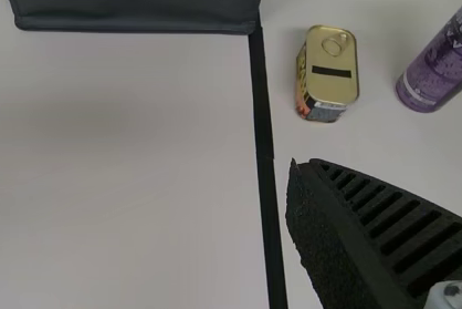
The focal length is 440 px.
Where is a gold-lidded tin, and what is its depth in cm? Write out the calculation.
Location: (327, 61)
Edges: (327, 27), (327, 122)
Span in the image = 122 - 27 = 95 px
True span ≈ 10.7 cm
Depth = focal length · true span / span in the image = 440 · 10.7 / 95 = 49.6 cm
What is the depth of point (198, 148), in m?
0.473
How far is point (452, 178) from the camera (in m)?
0.465
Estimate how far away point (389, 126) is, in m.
0.489
